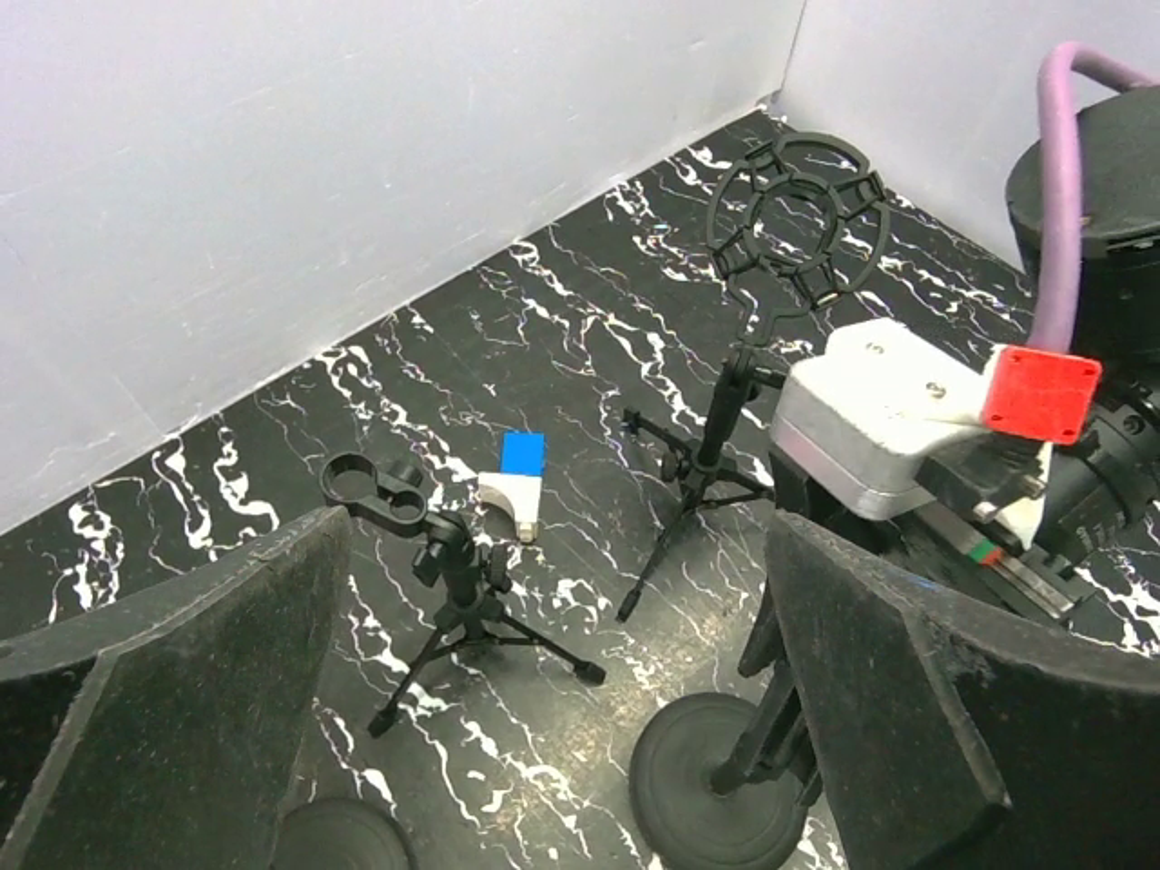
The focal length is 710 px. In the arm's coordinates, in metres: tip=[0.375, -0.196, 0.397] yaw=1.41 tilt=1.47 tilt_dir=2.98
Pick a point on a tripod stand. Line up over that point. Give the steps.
Tripod stand: pixel (473, 571)
Spot straight below the gripper: (549, 790)
Offset right in the image ≈ -0.043 m
Offset up in the image ≈ 0.084 m
Image right, in the arm's axes = (cos(yaw), sin(yaw)) = (cos(1.41), sin(1.41)) = (0.160, 0.987)
Image up, in the arm's axes = (-sin(yaw), cos(yaw)) = (-0.987, 0.160)
Move = offset right * image right + offset up * image up = -0.043 * (0.160, 0.987) + 0.084 * (-0.987, 0.160) = (-0.090, -0.029) m
Goal = tip + move = (0.375, -0.196) + (-0.090, -0.029) = (0.285, -0.225) m
Length of the move = sqrt((-0.090)^2 + (-0.029)^2) = 0.095 m
Lined up to begin with (within 0.02 m)? 0.095 >= 0.02, so no
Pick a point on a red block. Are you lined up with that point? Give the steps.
Red block: pixel (1041, 390)
Spot straight below the gripper: (549, 790)
Offset right in the image ≈ 0.108 m
Offset up in the image ≈ 0.030 m
Image right, in the arm's axes = (cos(yaw), sin(yaw)) = (cos(1.41), sin(1.41)) = (0.160, 0.987)
Image up, in the arm's axes = (-sin(yaw), cos(yaw)) = (-0.987, 0.160)
Move = offset right * image right + offset up * image up = 0.108 * (0.160, 0.987) + 0.030 * (-0.987, 0.160) = (-0.012, 0.111) m
Goal = tip + move = (0.375, -0.196) + (-0.012, 0.111) = (0.363, -0.085) m
Length of the move = sqrt((-0.012)^2 + 0.111^2) = 0.112 m
Lined up (within 0.02 m)? 0.112 >= 0.02, so no
